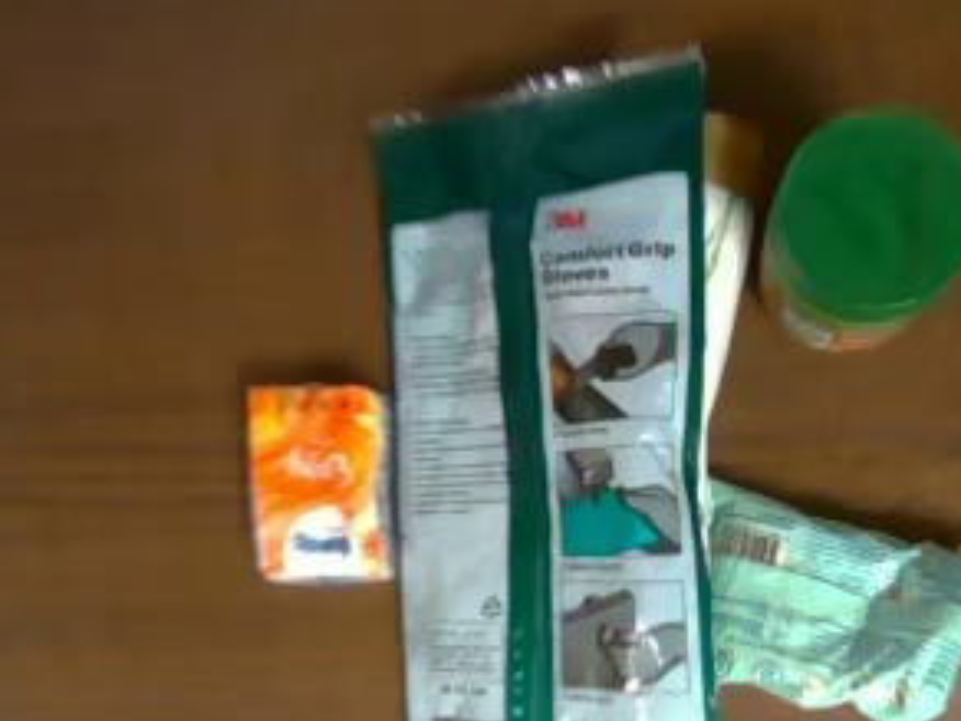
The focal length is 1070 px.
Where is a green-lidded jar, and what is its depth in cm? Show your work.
Position in the image: (880, 202)
Endpoints: (793, 158), (933, 298)
Span in pixels = √((933 − 793)² + (298 − 158)²) = 198 px
Actual span ≈ 6.4 cm
Depth = focal length × actual span ÷ span in pixels = 1070 × 6.4 ÷ 198 = 34.6 cm
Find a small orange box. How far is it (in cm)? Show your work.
Position in the image: (317, 423)
Endpoints: (316, 385), (321, 579)
Span in pixels = √((321 − 316)² + (579 − 385)²) = 194 px
Actual span ≈ 7.5 cm
Depth = focal length × actual span ÷ span in pixels = 1070 × 7.5 ÷ 194 = 41.4 cm
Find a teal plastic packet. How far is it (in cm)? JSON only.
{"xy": [534, 182], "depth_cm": 39.7}
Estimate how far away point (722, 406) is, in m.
0.43
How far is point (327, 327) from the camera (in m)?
0.44
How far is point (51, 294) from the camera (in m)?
0.45
